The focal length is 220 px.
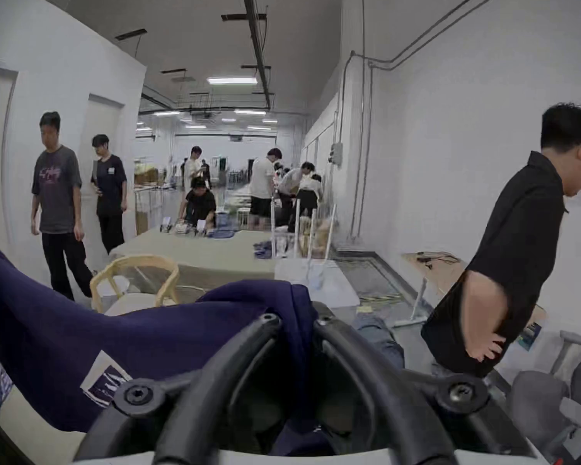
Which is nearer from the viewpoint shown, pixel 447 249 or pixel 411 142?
pixel 447 249

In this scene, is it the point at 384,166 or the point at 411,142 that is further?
the point at 384,166

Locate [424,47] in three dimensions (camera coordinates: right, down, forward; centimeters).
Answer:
(150.1, -204.3, 154.3)

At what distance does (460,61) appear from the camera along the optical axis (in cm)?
114.1

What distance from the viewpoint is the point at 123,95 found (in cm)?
242.6

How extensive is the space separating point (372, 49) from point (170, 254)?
13.517 ft

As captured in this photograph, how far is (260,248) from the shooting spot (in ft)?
7.563

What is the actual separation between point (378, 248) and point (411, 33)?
302.2 centimetres

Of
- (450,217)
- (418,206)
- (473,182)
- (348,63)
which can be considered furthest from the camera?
(348,63)

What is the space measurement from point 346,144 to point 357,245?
1651 millimetres

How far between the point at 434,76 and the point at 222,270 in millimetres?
2833

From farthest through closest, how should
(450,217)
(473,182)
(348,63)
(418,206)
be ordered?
1. (348,63)
2. (418,206)
3. (450,217)
4. (473,182)

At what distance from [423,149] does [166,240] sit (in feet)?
9.900

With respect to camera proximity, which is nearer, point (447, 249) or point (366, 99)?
point (447, 249)

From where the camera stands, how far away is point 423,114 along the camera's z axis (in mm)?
1859

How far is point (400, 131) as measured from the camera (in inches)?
91.99

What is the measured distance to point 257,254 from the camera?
2.168 m

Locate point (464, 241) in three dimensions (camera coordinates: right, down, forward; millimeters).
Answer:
(1443, 115, 1457)

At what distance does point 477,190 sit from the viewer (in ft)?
4.245

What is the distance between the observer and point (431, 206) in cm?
189.2

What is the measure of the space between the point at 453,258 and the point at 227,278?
6.574 feet

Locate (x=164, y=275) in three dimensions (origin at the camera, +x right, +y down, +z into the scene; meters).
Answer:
(-1.118, 0.400, 1.748)

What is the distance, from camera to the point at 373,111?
2.913 m
